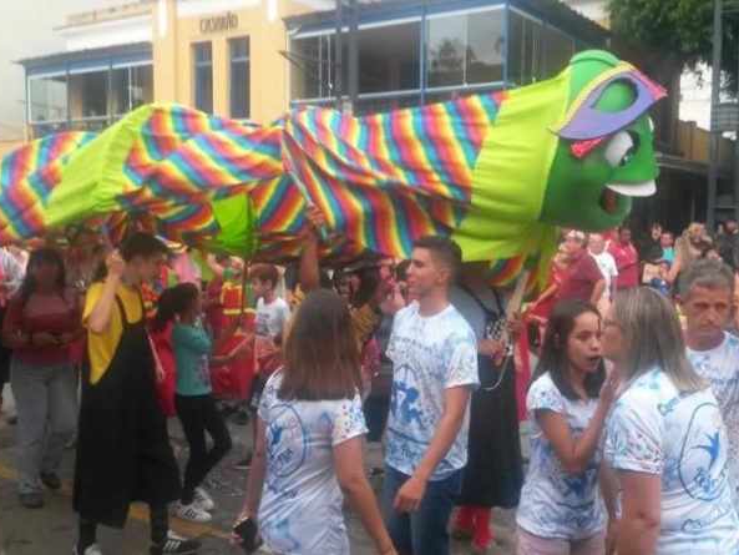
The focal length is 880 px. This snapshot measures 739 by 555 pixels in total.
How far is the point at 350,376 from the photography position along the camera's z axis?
125 inches

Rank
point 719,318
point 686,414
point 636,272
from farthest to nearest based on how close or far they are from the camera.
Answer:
1. point 636,272
2. point 719,318
3. point 686,414

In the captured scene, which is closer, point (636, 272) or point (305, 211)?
point (305, 211)

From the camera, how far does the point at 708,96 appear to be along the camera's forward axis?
37036 millimetres

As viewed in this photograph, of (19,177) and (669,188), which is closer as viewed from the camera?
(19,177)

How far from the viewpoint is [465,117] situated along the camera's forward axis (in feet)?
13.6

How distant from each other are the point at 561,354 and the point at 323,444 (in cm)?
97

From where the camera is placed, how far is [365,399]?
19.2 feet

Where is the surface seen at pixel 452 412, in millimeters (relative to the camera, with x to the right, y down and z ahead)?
(325, 524, 3424)

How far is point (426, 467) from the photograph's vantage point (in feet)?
10.8

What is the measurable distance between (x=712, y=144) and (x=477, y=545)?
1347 cm

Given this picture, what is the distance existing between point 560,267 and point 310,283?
15.0ft

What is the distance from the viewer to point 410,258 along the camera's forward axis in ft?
12.8

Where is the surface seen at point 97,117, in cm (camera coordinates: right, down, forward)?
(-916, -538, 2925)

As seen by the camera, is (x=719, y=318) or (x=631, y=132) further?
(x=631, y=132)

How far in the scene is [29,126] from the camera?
3068 cm

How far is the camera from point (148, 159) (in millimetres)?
4497

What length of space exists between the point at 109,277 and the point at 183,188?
0.59 metres

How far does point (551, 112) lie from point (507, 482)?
6.82 ft

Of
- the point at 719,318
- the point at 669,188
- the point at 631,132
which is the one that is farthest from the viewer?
the point at 669,188

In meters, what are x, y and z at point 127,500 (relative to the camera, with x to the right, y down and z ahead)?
(-1.27, 1.17, 4.55)

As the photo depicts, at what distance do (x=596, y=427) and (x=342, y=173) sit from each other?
177 centimetres

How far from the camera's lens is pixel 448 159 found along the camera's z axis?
4057 millimetres
